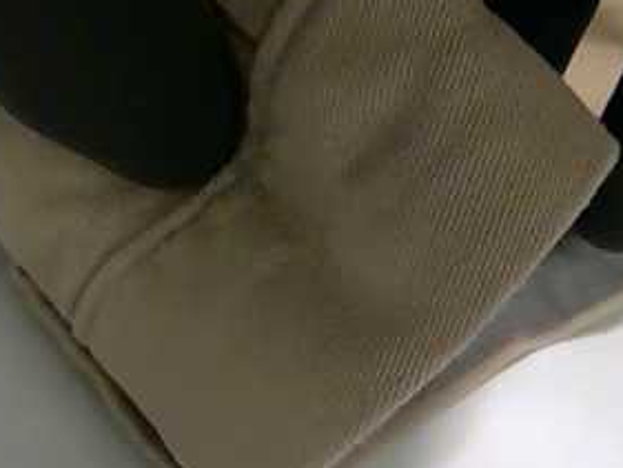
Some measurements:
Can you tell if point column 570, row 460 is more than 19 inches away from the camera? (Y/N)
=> N
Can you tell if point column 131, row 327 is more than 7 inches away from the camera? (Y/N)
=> N
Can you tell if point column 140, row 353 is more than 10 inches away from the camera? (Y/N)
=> N
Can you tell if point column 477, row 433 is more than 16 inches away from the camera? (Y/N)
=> N
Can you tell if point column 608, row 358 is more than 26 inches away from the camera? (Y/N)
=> N
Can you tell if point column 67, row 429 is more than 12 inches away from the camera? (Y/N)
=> N
